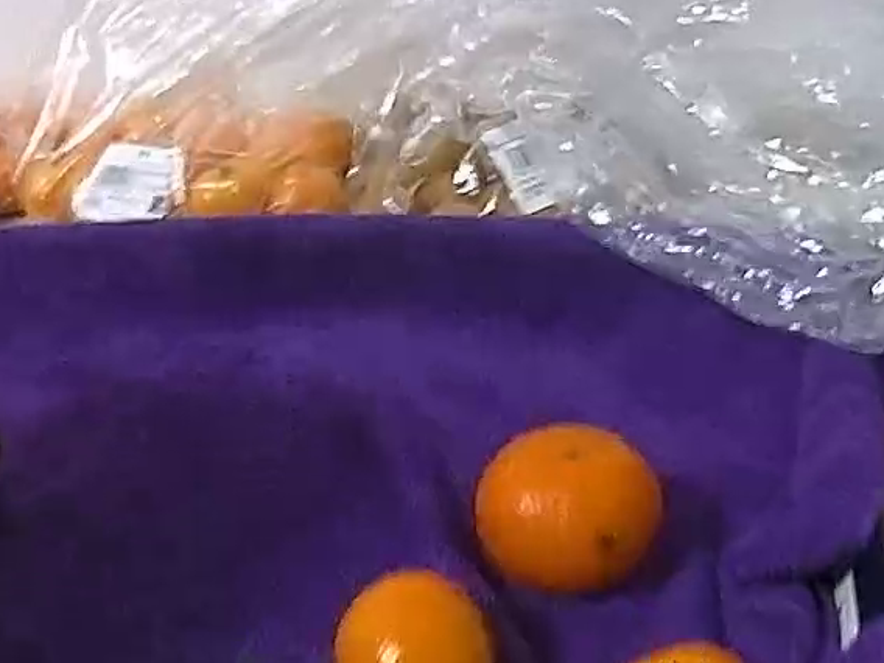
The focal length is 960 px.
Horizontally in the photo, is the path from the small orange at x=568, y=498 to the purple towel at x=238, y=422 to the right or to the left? Left.
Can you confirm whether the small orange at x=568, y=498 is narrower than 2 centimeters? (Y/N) N.
